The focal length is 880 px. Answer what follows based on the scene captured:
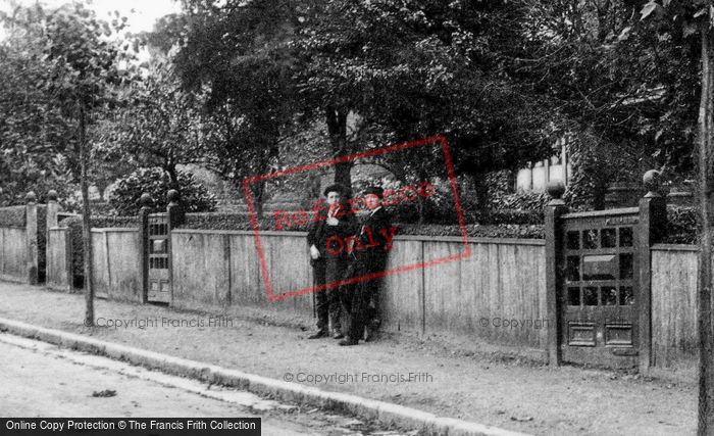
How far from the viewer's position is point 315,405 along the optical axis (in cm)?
774

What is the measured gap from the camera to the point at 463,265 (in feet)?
32.2

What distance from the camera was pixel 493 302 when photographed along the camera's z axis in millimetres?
9477

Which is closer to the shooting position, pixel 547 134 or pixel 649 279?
pixel 649 279

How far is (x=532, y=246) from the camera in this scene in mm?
9086

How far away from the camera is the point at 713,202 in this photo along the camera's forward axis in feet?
18.3

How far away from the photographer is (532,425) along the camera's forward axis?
21.2 feet

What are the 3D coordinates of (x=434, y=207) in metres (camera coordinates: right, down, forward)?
(1.37, -0.18, 15.56)

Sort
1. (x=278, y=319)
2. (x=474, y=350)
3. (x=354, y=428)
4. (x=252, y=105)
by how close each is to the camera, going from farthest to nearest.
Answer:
(x=252, y=105) → (x=278, y=319) → (x=474, y=350) → (x=354, y=428)

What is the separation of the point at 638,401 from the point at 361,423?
7.46 ft

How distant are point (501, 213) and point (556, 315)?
6.55m

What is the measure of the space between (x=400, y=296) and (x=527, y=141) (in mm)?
4156

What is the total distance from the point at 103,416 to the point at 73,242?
10.9 meters

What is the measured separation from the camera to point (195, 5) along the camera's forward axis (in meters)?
16.4

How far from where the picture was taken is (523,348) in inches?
361

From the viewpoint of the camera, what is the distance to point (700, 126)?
5.61 m

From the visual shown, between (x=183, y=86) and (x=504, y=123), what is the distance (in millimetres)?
6473

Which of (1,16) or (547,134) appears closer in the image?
(547,134)

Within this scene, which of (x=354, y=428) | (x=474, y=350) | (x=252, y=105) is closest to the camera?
(x=354, y=428)

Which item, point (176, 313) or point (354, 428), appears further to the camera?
point (176, 313)

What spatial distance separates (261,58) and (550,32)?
15.3ft

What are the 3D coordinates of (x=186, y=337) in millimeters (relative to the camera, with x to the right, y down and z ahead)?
(-2199, 1536, 11266)

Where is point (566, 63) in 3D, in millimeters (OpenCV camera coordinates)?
(3048, -2240, 12727)
